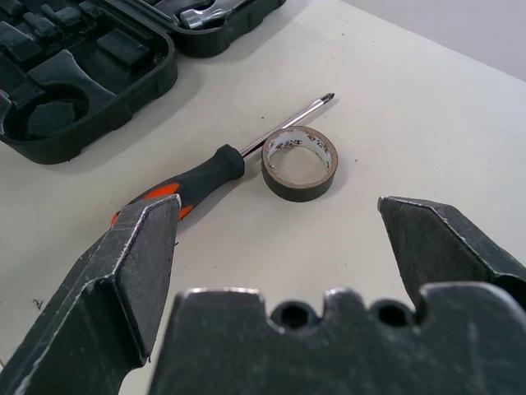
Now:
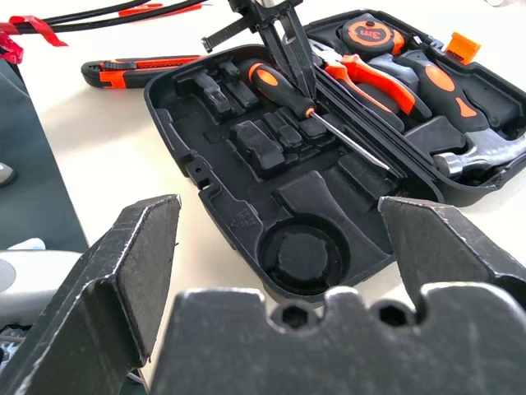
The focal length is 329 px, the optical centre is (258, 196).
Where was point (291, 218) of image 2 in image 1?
[43, 94]
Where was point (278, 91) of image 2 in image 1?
out of view
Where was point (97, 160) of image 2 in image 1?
out of view
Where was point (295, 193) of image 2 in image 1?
[43, 71]
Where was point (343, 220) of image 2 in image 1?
[86, 83]
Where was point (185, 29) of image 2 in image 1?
out of view
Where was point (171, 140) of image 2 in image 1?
out of view
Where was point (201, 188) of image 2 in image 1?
out of view
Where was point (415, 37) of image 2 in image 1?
out of view
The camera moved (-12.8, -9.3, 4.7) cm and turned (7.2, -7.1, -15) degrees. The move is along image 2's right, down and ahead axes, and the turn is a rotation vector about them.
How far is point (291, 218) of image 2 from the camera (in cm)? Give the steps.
Same point in image 1: (43, 94)
Lens distortion: small
Corrected for the turn = (43, 94) rotated by (-7.2, 7.1, 15) degrees = (128, 101)
Disparity in x = 128 - 291 = -163 px
Pixels from centre = 128 - 258 = -130 px
Depth = (focal length * move right - pixels from centre * move ahead) / disparity = (329 * (-12.8) - (-130) * 4.7) / (-163) = (-4211.2 - (-611)) / (-163) = -3600.2 / (-163) = 22.1 cm
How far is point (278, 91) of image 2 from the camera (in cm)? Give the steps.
Same point in image 1: out of view, so can't triangulate
Depth by eye: about 27.7 cm
